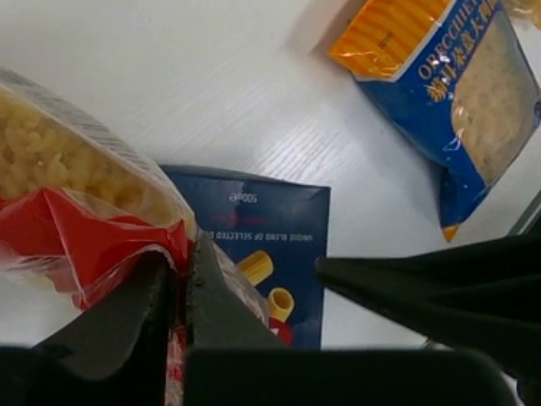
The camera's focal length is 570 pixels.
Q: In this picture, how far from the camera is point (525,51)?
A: about 64.5 centimeters
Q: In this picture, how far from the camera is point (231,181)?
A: about 33.4 centimeters
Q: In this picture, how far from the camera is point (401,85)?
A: about 45.4 centimeters
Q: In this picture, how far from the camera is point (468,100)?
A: about 48.8 centimeters
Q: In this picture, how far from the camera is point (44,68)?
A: about 33.1 centimeters
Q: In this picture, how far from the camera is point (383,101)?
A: about 48.0 centimeters
